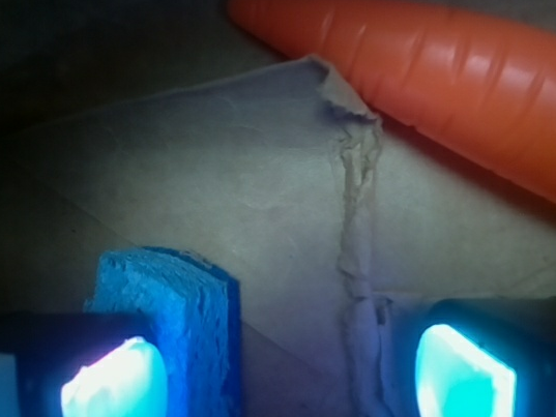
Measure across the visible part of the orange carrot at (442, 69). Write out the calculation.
Real size ≈ 2.4 cm
Edges: (414, 127), (470, 12)
Size in the image = sqrt((470 - 414)^2 + (127 - 12)^2) = 128 px
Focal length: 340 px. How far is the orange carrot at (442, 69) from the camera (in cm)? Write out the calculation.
Depth = focal length * real size / size in the image = 340 * 2.4 / 128 = 6.4 cm
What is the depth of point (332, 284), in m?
0.083
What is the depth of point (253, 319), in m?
0.086
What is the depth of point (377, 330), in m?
0.081
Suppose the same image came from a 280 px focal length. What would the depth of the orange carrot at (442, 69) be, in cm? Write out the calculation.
Depth = focal length * real size / size in the image = 280 * 2.4 / 128 = 5.2 cm
